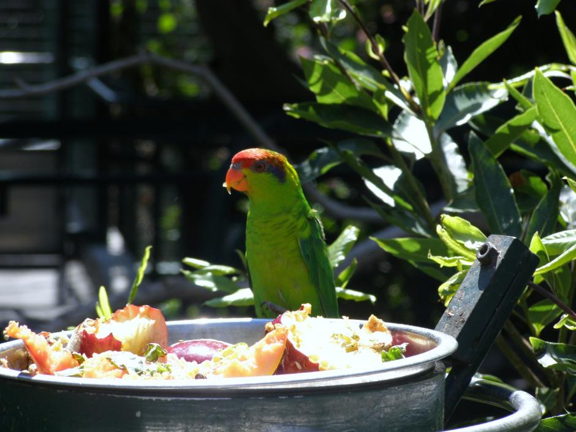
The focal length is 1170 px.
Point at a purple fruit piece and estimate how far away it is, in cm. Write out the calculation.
Location: (197, 349)
Endpoints: (168, 351), (229, 345)
Span in pixels = sqrt((229 - 168)^2 + (351 - 345)^2) = 61 px
Actual span: about 3.8 cm
Depth = focal length * actual span / span in pixels = 1170 * 3.8 / 61 = 72.9 cm
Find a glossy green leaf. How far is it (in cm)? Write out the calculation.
Location: (423, 66)
Endpoints: (415, 10), (435, 119)
Span in pixels = sqrt((435 - 415)^2 + (119 - 10)^2) = 111 px
Actual span: about 8.4 cm
Depth = focal length * actual span / span in pixels = 1170 * 8.4 / 111 = 88.5 cm
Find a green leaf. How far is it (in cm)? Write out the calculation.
Location: (341, 118)
Endpoints: (284, 106), (391, 128)
Span in pixels = sqrt((391 - 284)^2 + (128 - 106)^2) = 109 px
Actual span: about 8.7 cm
Depth = focal length * actual span / span in pixels = 1170 * 8.7 / 109 = 93.4 cm
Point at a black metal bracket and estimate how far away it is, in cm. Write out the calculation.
Location: (483, 307)
Endpoints: (445, 417), (513, 237)
Span in pixels = sqrt((513 - 445)^2 + (417 - 237)^2) = 192 px
Actual span: about 11.9 cm
Depth = focal length * actual span / span in pixels = 1170 * 11.9 / 192 = 72.5 cm
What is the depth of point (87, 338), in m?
0.71
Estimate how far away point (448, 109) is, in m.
0.92
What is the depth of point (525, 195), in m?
0.95
